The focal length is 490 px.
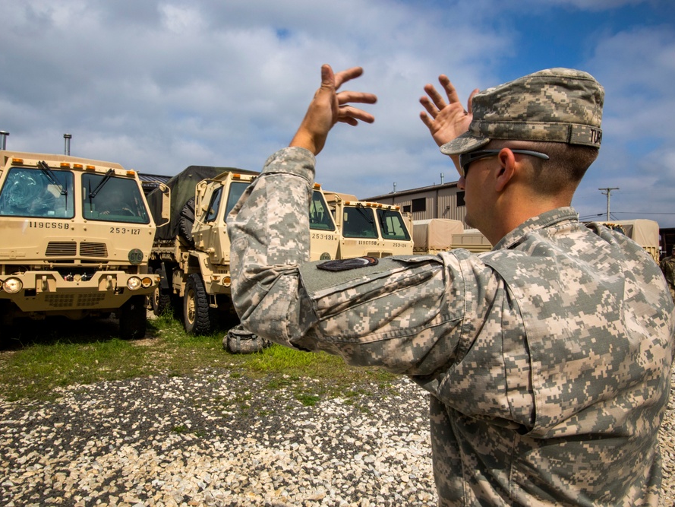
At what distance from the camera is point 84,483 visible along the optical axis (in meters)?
2.67

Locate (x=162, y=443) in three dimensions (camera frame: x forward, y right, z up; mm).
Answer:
(3173, -1131, -1229)

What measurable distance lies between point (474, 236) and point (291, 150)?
13.0 m

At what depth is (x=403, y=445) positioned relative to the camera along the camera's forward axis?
3209mm

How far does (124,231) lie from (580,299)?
5944 mm

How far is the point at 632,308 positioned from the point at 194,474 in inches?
103

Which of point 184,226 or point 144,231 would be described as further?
point 184,226

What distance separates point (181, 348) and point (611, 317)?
581 centimetres

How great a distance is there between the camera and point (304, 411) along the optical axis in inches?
149

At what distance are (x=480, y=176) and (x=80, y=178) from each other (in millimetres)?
6066

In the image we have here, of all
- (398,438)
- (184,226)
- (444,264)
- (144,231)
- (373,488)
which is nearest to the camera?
(444,264)

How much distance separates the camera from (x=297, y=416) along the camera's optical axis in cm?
366

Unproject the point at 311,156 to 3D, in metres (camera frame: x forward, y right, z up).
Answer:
(1.00, -0.05, 0.20)

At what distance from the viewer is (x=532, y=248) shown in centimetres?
82

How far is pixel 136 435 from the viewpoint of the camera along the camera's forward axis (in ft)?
10.8

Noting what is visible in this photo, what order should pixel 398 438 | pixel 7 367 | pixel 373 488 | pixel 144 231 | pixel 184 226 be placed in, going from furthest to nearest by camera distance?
1. pixel 184 226
2. pixel 144 231
3. pixel 7 367
4. pixel 398 438
5. pixel 373 488

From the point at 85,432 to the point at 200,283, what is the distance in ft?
11.4

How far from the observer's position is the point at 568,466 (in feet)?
2.62

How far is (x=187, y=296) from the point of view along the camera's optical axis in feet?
23.6

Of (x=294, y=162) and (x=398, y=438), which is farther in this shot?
(x=398, y=438)

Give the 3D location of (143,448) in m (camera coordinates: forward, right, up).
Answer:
(3.10, -1.23, -1.23)

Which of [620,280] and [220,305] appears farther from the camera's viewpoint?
[220,305]

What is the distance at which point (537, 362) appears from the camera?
28.7 inches
